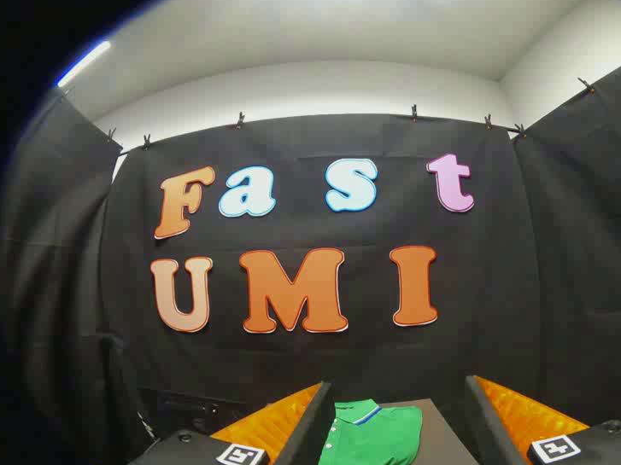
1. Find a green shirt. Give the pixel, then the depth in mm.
(366, 446), 331 millimetres
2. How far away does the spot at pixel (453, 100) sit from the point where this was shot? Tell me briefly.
That's 1821 millimetres.
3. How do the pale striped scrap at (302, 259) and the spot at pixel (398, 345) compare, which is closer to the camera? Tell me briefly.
No pale striped scrap in view, so I can't say.
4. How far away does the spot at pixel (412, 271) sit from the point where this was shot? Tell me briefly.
Close to 1003 millimetres.
